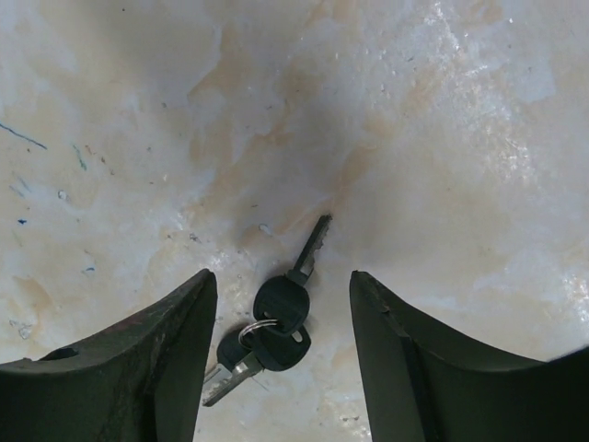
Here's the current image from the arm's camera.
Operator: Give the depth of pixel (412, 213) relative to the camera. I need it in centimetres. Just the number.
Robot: 14.8
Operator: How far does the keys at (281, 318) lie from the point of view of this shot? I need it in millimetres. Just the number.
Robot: 163
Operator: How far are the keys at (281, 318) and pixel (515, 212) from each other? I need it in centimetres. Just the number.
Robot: 9.8
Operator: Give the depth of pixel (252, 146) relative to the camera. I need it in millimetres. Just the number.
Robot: 145
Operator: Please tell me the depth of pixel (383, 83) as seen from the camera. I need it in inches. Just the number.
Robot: 5.2
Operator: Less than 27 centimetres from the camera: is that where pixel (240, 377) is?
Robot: yep
